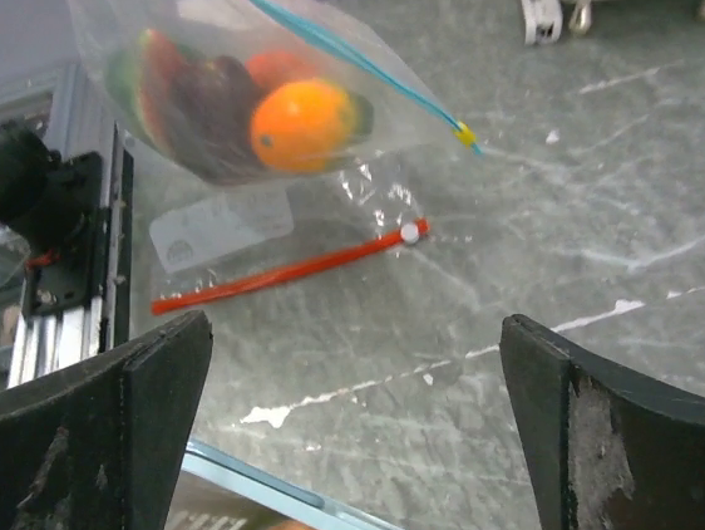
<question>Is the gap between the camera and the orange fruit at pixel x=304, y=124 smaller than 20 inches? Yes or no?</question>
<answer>yes</answer>
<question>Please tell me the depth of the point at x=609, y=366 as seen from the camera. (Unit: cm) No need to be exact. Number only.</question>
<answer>10</answer>
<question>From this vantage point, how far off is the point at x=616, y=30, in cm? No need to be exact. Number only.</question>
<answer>51</answer>
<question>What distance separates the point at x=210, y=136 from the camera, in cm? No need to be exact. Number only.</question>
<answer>32</answer>
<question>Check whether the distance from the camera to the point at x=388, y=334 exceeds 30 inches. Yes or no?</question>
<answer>no</answer>
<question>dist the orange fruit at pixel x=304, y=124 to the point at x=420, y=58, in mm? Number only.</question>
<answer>305</answer>
